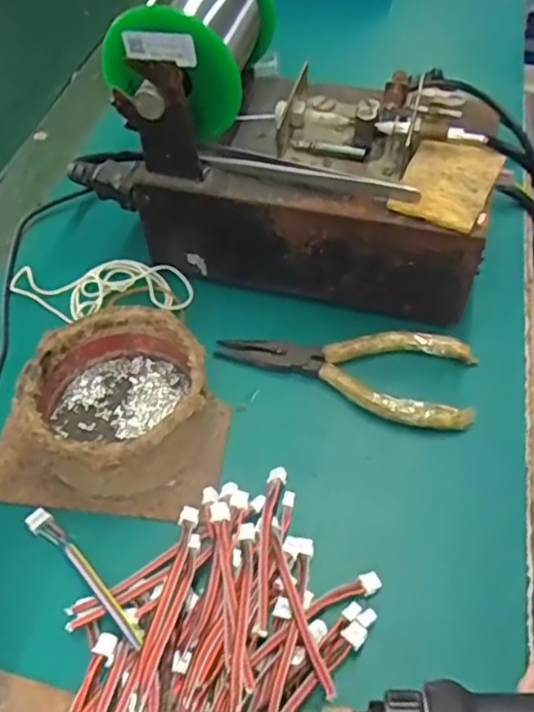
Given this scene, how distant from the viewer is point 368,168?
33.0 centimetres

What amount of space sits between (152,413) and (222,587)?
9.5 centimetres

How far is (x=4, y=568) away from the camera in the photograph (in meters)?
0.282

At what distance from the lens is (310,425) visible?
12.81 inches

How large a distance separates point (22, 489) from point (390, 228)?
212 millimetres

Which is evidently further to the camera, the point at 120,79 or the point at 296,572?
the point at 120,79

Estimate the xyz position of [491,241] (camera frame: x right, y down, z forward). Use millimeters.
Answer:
(148, -76, 429)

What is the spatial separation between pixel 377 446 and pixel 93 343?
0.497ft

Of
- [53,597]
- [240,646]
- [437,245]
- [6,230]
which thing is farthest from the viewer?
[6,230]

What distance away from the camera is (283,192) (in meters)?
0.318

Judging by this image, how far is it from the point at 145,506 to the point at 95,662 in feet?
0.219

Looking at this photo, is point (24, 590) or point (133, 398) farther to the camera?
point (133, 398)

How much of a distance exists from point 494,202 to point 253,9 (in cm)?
19.1

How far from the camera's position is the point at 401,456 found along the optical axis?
1.053ft

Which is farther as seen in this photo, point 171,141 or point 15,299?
point 15,299

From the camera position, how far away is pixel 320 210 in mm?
314

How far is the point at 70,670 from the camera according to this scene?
0.846 feet

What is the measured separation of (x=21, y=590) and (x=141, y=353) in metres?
0.126

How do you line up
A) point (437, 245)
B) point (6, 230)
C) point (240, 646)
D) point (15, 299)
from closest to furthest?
point (240, 646), point (437, 245), point (15, 299), point (6, 230)

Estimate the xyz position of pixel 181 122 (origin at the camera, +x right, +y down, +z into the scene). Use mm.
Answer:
(-40, -110, 303)

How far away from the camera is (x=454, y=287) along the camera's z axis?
330 mm

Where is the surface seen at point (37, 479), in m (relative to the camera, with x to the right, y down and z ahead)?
(-0.108, 0.058, 0.305)

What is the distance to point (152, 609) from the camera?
25.7 centimetres
